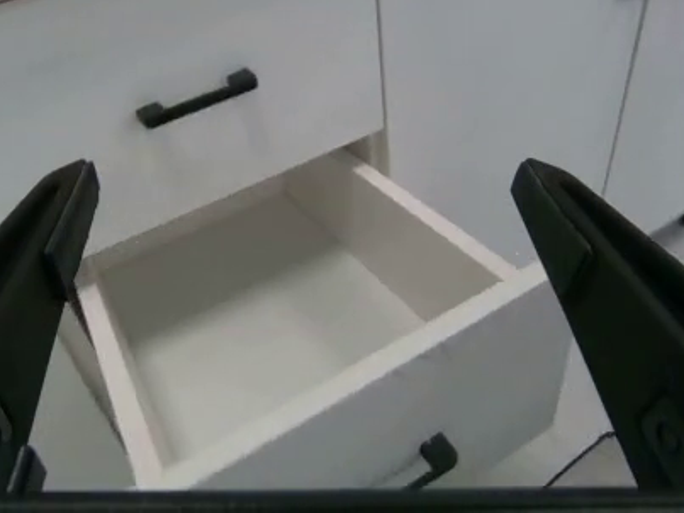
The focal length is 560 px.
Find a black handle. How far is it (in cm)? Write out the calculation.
Location: (199, 101)
Opposite edges: (137, 121), (255, 76)
Span in pixels = sqrt((255 - 137)**2 + (121 - 76)**2) = 126 px
True span ~ 10.5 cm
Distance from the camera = focal length * true span / span in pixels = 560 * 10.5 / 126 = 46.7 cm
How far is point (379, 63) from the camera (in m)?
0.55
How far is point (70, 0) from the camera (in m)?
0.40
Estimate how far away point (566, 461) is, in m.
0.83
